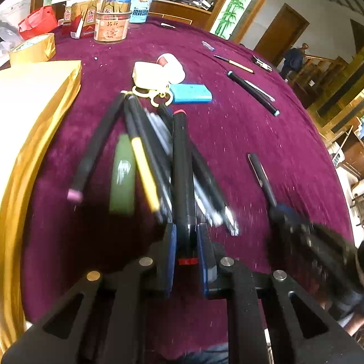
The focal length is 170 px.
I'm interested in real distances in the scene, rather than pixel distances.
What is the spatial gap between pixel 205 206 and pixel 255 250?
7.5 centimetres

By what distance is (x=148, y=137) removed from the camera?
0.502 ft

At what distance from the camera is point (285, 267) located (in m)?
0.16

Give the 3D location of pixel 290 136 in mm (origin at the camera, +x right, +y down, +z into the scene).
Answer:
(223, -95, 298)

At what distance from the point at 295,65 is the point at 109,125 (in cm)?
339.9

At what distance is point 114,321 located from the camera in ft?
0.13

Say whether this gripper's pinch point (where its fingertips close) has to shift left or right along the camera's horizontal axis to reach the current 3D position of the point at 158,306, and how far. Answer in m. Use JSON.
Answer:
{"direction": "left", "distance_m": 0.022}

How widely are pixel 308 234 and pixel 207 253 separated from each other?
120 mm

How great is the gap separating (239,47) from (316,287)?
840 millimetres

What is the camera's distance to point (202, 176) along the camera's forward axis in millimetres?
160

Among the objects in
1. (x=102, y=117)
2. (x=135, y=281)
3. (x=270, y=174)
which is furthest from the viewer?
(x=270, y=174)

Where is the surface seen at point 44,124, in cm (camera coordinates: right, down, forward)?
(-12.0, -5.1, 10.9)

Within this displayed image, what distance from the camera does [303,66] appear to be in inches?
79.02

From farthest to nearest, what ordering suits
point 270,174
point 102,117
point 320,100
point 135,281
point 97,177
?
1. point 320,100
2. point 270,174
3. point 102,117
4. point 97,177
5. point 135,281

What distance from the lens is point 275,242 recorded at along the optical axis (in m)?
0.17

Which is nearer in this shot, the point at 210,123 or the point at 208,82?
the point at 210,123

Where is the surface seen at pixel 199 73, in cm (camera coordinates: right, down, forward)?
(3.3, -21.4, 29.2)

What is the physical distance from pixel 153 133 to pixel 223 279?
138 mm

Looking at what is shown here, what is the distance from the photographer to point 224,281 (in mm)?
65

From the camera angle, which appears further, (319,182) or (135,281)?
(319,182)

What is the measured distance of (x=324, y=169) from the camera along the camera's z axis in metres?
0.30

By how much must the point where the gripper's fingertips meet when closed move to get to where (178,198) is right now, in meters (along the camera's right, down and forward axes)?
(-0.005, -0.024, 0.003)

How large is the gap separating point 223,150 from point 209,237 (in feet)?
0.45

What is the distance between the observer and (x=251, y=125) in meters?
0.26

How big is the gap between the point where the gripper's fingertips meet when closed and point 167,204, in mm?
25

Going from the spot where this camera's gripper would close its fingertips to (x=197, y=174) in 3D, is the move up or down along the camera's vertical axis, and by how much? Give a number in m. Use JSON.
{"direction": "up", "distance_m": 0.043}

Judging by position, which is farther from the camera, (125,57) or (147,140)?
(125,57)
